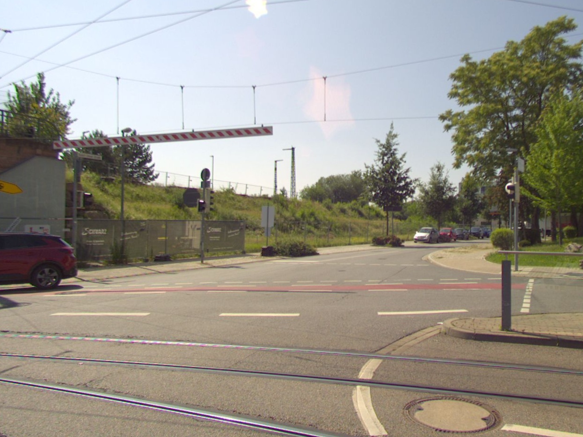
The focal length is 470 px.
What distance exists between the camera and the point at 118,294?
11.9m

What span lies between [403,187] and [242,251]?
53.2ft

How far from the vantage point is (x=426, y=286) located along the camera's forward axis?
11781 millimetres

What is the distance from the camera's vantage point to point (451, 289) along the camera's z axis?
11.1 meters

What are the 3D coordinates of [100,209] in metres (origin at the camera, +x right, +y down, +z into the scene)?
(-10.33, -0.46, 26.83)

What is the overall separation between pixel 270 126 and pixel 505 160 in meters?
22.8

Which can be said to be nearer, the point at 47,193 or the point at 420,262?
the point at 420,262

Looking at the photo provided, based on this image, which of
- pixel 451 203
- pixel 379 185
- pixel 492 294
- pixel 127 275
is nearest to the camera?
pixel 492 294

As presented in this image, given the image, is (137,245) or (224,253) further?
(224,253)

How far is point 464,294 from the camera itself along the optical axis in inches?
395

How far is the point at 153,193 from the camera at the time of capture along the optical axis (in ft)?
154

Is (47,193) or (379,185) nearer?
(47,193)

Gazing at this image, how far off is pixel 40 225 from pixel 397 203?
2682 centimetres

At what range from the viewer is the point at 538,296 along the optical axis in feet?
31.0

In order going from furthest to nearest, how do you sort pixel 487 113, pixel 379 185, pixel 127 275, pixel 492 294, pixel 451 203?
pixel 451 203, pixel 379 185, pixel 487 113, pixel 127 275, pixel 492 294

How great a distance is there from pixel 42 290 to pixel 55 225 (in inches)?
444

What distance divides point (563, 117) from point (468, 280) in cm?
1424

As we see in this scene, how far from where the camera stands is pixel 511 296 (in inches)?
378

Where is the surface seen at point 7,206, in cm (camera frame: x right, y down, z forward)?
(-1229, -54, 2186)

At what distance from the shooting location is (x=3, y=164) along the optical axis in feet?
71.8

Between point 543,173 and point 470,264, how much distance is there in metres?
8.71

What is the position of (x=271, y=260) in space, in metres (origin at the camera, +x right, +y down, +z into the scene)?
(-1.00, 2.17, 25.43)

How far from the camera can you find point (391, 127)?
40278 mm
